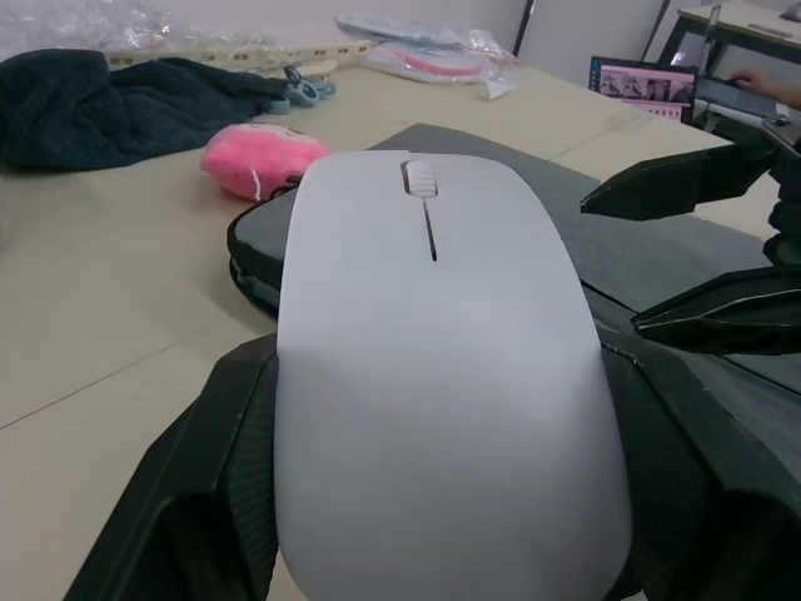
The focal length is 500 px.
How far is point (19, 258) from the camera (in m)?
0.295
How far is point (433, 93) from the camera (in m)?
0.634
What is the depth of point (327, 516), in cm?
6.9
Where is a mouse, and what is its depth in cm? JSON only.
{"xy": [452, 468], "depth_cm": 7.0}
